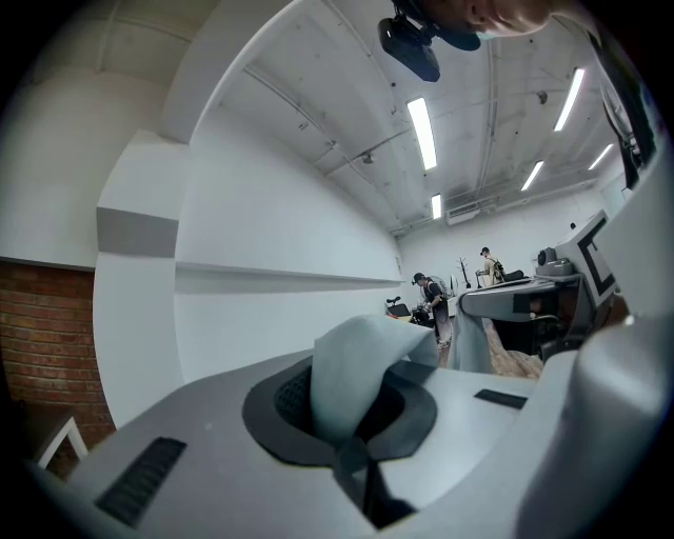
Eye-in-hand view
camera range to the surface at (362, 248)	263cm
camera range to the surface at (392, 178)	283cm
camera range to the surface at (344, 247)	210cm
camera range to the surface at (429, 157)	180cm
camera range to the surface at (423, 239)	495cm
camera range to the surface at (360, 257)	245cm
